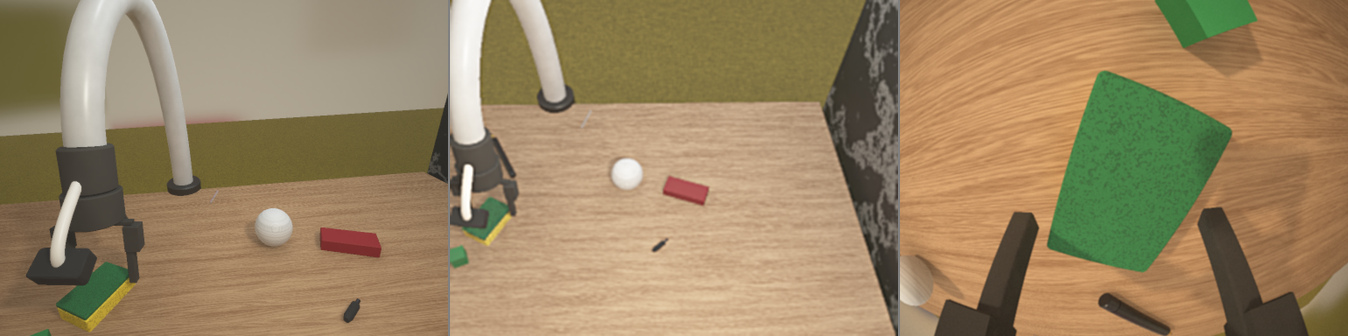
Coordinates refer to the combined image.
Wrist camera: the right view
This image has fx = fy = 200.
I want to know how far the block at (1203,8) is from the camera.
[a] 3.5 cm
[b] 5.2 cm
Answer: b
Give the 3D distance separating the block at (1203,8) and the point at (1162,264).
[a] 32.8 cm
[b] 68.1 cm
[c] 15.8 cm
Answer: c
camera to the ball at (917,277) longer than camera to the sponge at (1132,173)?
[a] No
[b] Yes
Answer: b
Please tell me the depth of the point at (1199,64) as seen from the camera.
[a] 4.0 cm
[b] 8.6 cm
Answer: b
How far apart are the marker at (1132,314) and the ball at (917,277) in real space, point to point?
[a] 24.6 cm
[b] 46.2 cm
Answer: a
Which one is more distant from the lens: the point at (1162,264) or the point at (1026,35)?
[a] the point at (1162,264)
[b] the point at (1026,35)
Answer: a
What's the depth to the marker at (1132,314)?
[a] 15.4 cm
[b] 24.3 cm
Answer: a
